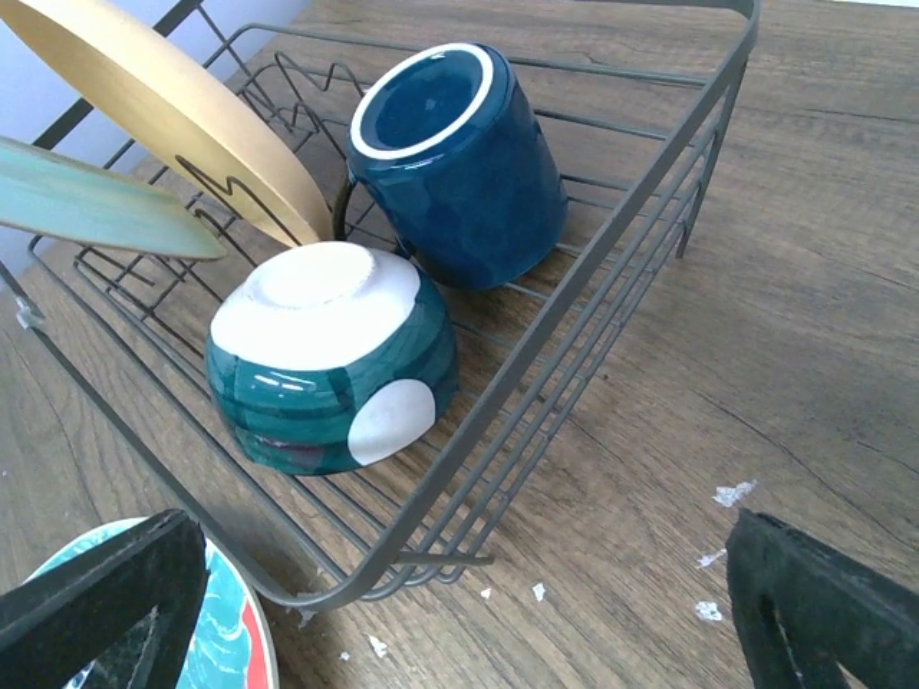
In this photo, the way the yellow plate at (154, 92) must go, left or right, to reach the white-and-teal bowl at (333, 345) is right.
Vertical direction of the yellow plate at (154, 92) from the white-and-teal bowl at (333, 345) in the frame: up
